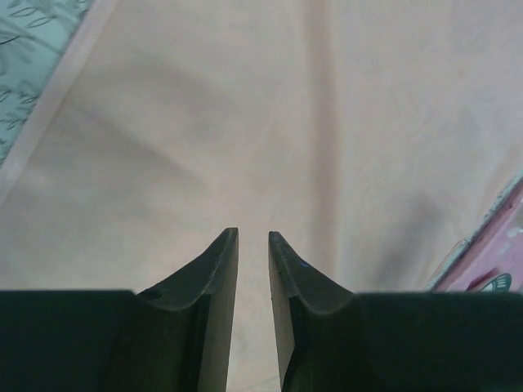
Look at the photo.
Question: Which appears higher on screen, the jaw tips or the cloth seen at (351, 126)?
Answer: The cloth seen at (351, 126).

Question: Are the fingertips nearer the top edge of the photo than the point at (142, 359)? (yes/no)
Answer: Yes.

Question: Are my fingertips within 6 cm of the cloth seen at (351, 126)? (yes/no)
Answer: No.

